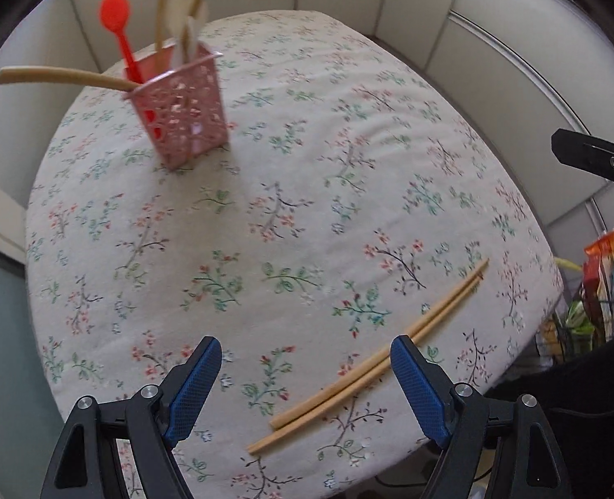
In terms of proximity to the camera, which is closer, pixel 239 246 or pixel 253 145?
pixel 239 246

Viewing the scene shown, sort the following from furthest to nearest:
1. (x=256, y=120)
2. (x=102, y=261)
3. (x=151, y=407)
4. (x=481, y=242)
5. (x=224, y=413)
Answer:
1. (x=256, y=120)
2. (x=481, y=242)
3. (x=102, y=261)
4. (x=224, y=413)
5. (x=151, y=407)

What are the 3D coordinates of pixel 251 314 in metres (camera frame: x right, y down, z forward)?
(-0.039, 0.046, 0.175)

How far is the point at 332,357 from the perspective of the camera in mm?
168

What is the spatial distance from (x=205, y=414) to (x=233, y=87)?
0.353 meters

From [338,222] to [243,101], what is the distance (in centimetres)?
18.9

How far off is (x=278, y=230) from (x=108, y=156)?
0.238 metres

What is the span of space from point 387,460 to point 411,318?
118 mm

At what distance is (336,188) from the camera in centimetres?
21.8

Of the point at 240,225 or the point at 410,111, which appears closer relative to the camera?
the point at 240,225

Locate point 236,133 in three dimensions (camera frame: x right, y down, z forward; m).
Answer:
(-0.072, -0.121, 0.236)

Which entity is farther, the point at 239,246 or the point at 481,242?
the point at 481,242

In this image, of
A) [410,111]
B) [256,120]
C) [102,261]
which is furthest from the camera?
[410,111]

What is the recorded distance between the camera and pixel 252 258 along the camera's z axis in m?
0.190

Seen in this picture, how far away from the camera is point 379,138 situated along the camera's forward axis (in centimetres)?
24.9

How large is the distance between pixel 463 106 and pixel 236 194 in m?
0.924

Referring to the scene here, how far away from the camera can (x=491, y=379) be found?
0.542 feet

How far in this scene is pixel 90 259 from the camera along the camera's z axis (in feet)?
0.574

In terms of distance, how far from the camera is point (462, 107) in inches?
27.38

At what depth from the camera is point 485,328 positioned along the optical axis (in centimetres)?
18.3

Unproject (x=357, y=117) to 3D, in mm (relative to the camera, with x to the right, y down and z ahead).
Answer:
(57, -151, 258)

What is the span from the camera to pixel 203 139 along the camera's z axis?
209mm

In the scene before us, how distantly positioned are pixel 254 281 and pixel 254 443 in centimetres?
12.1
